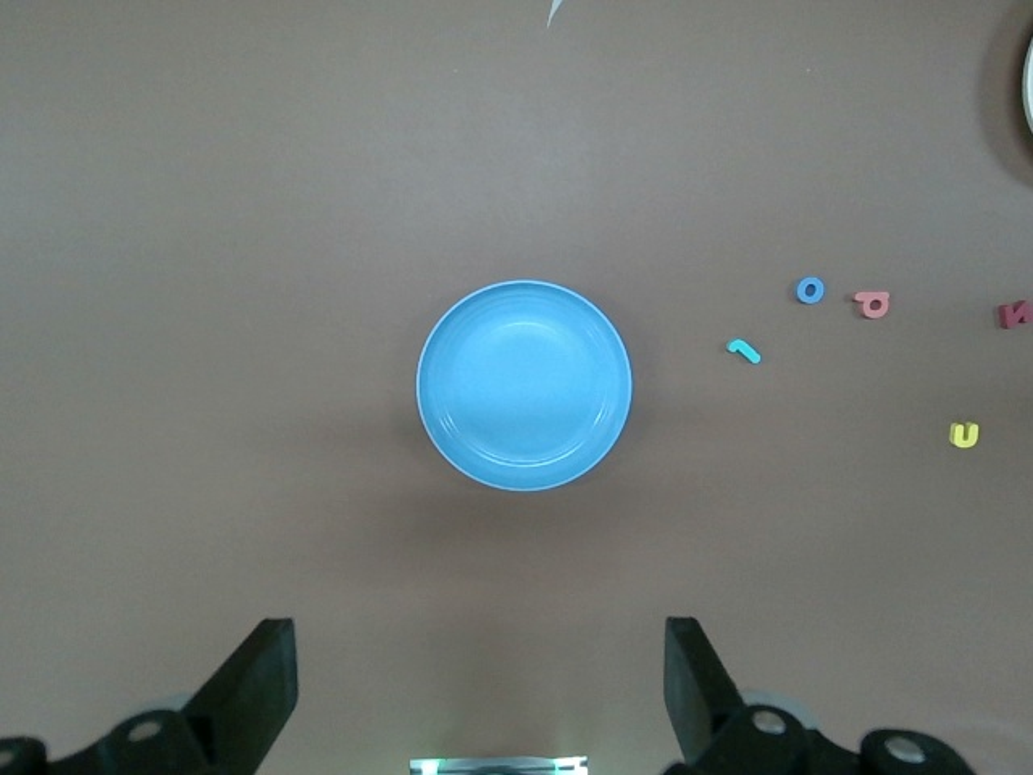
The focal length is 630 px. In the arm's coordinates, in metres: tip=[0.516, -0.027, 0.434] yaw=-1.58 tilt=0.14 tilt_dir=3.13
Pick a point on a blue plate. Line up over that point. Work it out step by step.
Blue plate: at (525, 370)
Going straight down, the gripper lands at: (510, 355)
Error right in the picture ≈ 0.014 m
Error up in the picture ≈ -0.015 m
Picture right, in the arm's axes = (cos(yaw), sin(yaw)) = (cos(-1.58), sin(-1.58)) = (-0.009, -1.000)
Picture up, in the arm's axes = (-sin(yaw), cos(yaw)) = (1.000, -0.009)
Move = error right * picture right + error up * picture up = 0.014 * (-0.009, -1.000) + (-0.015) * (1.000, -0.009) = (-0.015, -0.014) m
Target = tip + move = (0.516, -0.027) + (-0.015, -0.014) = (0.501, -0.041) m
Length of the move = sqrt((-0.015)^2 + (-0.014)^2) = 0.021 m
Lined up to begin with (within 0.02 m)? 0.021 >= 0.02, so no
